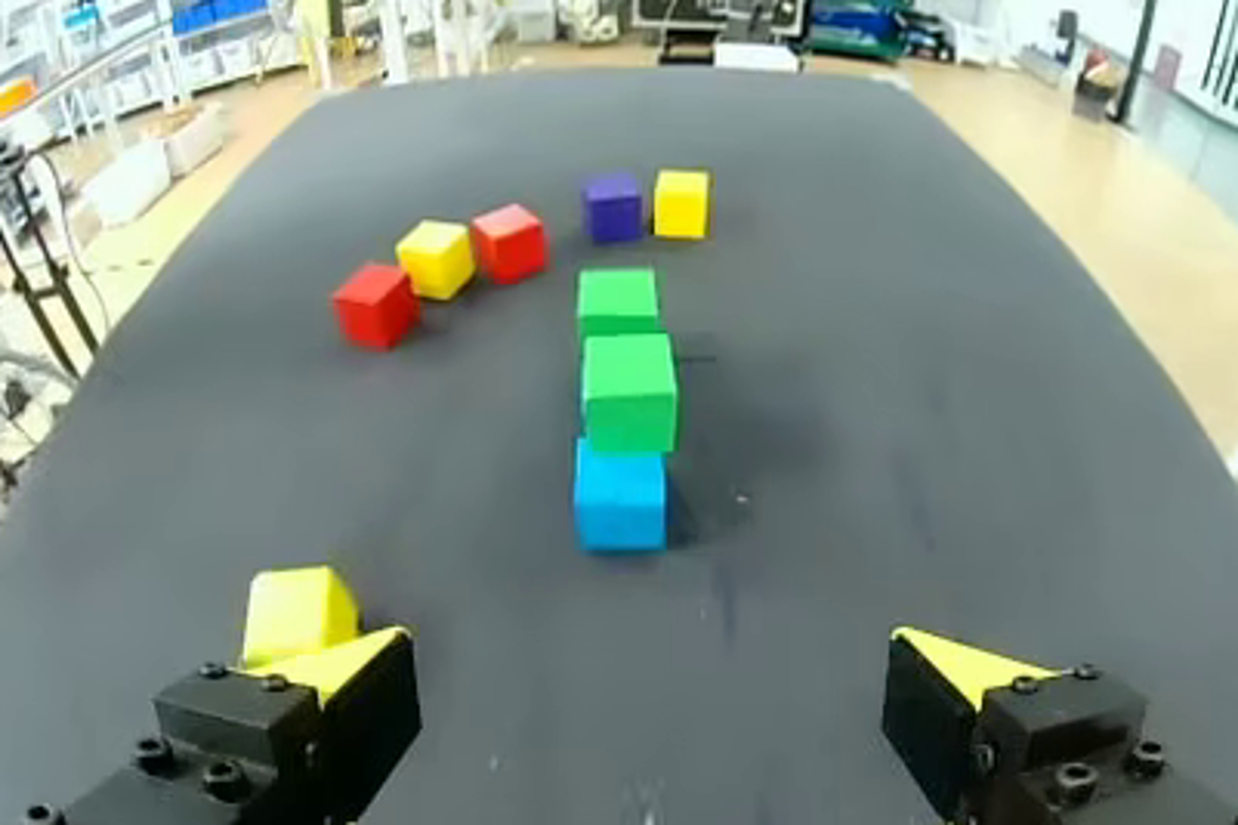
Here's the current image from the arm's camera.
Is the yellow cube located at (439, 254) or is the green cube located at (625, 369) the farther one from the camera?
yellow cube
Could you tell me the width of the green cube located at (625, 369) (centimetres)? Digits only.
3.0
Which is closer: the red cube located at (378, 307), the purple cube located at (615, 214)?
red cube
